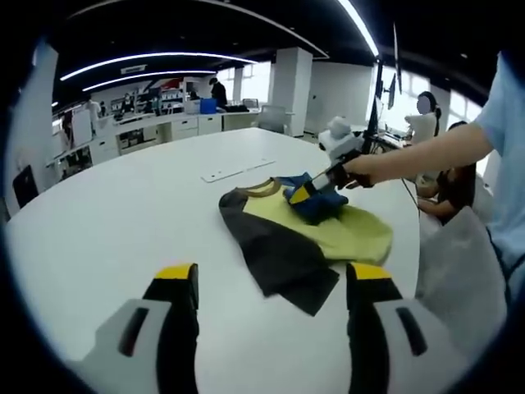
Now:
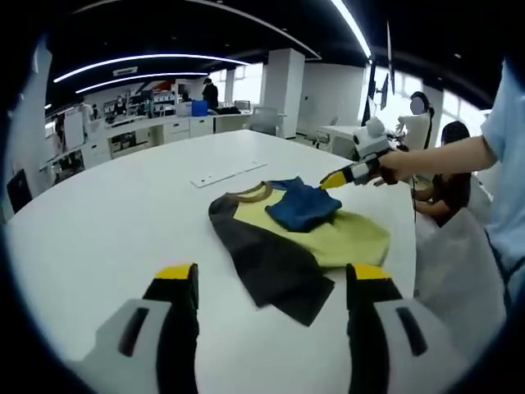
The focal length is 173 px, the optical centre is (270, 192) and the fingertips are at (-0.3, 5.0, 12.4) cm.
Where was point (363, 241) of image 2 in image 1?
[368, 236]
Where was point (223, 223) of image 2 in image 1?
[233, 216]
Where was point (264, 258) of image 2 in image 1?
[272, 251]
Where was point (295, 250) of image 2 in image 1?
[303, 242]
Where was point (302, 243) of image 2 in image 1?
[309, 236]
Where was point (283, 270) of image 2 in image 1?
[290, 261]
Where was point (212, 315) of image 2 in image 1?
[220, 305]
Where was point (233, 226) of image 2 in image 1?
[242, 219]
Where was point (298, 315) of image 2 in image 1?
[304, 304]
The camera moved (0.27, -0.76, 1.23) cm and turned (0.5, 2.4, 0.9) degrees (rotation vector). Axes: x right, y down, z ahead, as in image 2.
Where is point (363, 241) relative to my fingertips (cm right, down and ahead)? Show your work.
Match in image 1: (368, 236)
Lens distortion: too large to triangulate
Depth ≈ 29.5 cm
Right of the camera ≈ 18.4 cm
Down from the camera ≈ 9.7 cm
Offset = (right, down, depth) − fingertips = (18.4, 9.7, 29.5) − (-0.3, 5.0, 12.4) = (18.7, 4.7, 17.1) cm
Between the fingers? no
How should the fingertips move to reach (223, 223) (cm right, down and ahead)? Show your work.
Match in image 1: (233, 216)
Lens distortion: small
With the camera's turn undone = (233, 216) rotated by (-0.5, -2.4, -0.9) degrees = (226, 218)
Disparity in y = 218 − 223 = -5 px, too small to triangulate
Depth ≈ 30.9 cm
Right of the camera ≈ -8.7 cm
Down from the camera ≈ 5.8 cm
Offset = (right, down, depth) − fingertips = (-8.7, 5.8, 30.9) − (-0.3, 5.0, 12.4) = (-8.4, 0.8, 18.5) cm
Between the fingers? no
